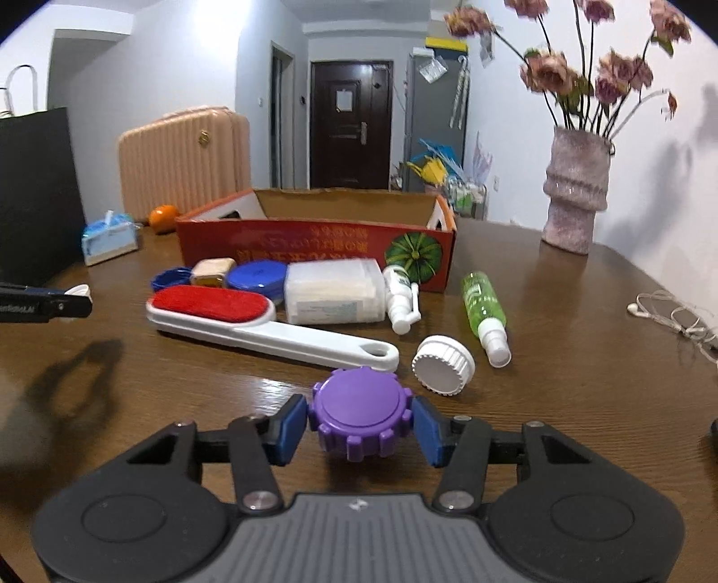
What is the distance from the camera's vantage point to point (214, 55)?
6.592 feet

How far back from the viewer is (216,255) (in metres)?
0.37

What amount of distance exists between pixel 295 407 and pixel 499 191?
1.92 metres

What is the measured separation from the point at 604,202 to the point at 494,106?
5.598 feet

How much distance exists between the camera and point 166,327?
261 mm

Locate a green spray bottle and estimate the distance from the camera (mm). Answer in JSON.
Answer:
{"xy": [485, 310], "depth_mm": 272}

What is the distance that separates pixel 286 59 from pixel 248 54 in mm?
1257

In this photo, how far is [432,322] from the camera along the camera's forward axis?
0.30 metres

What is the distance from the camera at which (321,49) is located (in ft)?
11.72

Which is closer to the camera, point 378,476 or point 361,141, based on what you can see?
point 378,476

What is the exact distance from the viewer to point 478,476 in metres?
0.07

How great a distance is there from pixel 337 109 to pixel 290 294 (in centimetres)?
487.4

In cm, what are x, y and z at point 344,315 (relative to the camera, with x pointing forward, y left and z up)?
(28.2, 1.3, 0.6)

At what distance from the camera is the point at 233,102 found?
2.26 m

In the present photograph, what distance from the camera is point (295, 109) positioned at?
3741mm

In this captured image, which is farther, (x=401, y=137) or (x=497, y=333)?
(x=401, y=137)

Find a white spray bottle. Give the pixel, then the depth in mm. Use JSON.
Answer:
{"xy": [400, 296], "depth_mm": 286}

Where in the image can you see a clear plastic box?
[334,292]

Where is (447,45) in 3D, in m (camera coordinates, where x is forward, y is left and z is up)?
(2.261, -0.823, 2.604)

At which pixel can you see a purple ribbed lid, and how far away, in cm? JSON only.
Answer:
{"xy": [360, 419], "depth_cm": 13.6}

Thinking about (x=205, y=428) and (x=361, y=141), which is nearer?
(x=205, y=428)

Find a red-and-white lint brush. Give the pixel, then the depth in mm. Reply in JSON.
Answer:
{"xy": [265, 323], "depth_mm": 253}
